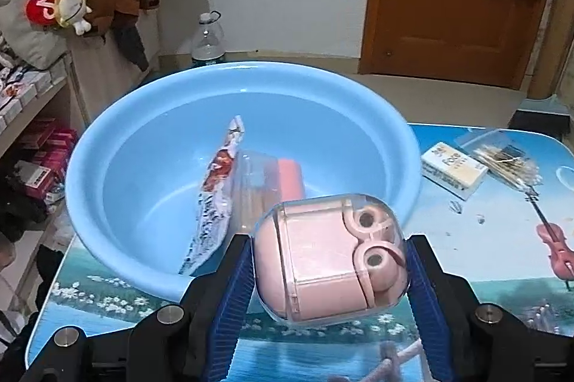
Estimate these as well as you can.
Q: If the two objects switched spots, which would shift right in the camera's view, the shiny snack packet at 215,198 or the pink toy?
A: the shiny snack packet
Q: A vertical line sweeps across the photo from right to left. Which does it reach last, the pink toy or the shiny snack packet at 215,198?
A: the shiny snack packet
Q: When rendering a z-buffer whose values increase with distance from the camera, which has the smaller value, the shiny snack packet at 215,198 or the pink toy?
A: the pink toy
